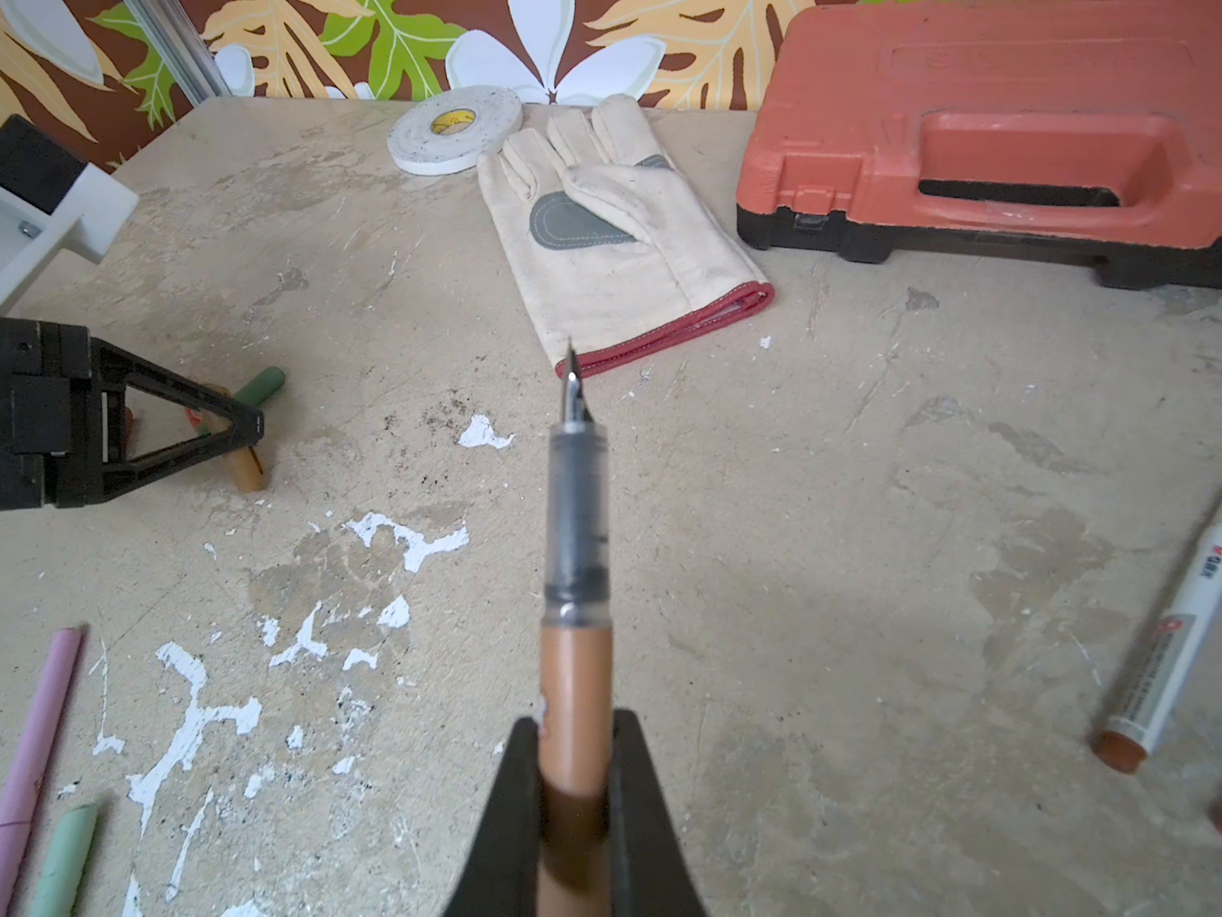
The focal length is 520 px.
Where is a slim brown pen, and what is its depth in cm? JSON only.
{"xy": [574, 737], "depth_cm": 7.8}
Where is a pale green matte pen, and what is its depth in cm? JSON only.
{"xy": [70, 842], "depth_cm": 20.2}
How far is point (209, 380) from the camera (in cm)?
34.6
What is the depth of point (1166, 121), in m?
0.234
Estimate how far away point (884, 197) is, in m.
0.261
